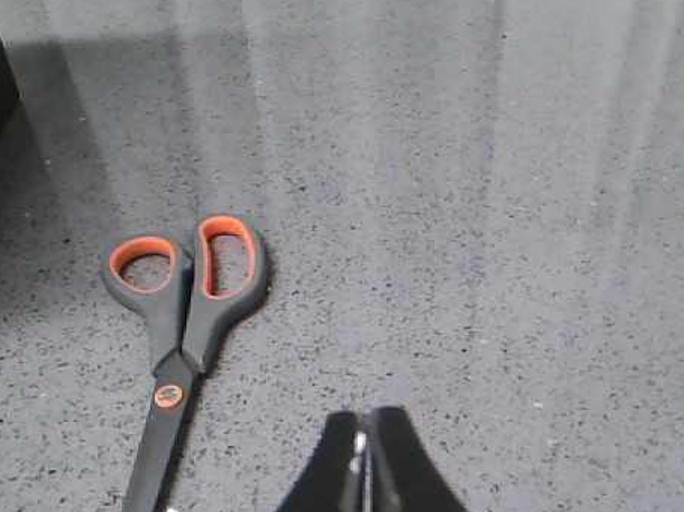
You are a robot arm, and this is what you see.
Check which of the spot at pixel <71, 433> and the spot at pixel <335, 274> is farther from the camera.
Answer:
spot at pixel <335, 274>
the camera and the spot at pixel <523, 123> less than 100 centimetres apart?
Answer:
Yes.
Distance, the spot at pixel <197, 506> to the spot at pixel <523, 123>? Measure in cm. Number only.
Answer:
31.1
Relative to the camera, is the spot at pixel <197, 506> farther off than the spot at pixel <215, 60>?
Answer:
No.
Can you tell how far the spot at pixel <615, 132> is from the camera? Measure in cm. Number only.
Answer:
44.9
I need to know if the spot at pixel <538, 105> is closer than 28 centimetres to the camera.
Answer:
No.
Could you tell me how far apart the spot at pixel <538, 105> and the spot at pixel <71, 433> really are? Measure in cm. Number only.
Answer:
34.3
